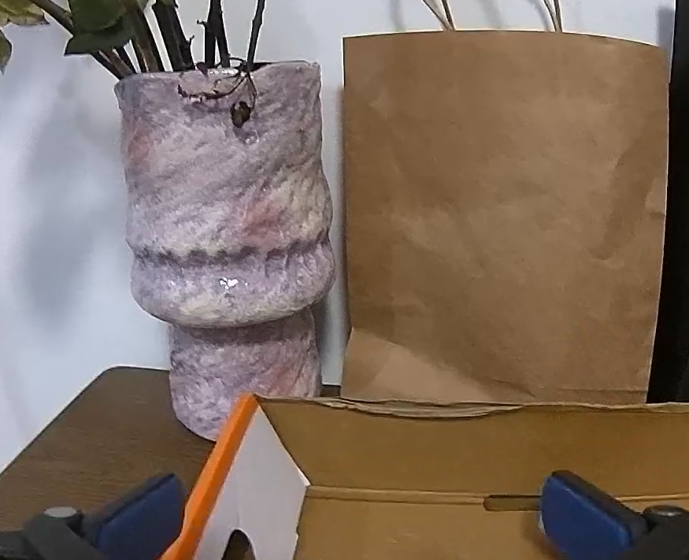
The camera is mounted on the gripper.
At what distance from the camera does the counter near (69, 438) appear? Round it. 0.38 m
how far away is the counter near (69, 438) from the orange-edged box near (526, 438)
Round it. 0.31 m
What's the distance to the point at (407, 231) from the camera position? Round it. 0.37 m
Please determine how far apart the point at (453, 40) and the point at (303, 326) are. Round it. 0.20 m
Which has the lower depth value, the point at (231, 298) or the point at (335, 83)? the point at (231, 298)
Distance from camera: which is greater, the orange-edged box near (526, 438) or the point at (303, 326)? the point at (303, 326)
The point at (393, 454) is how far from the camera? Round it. 0.31 m
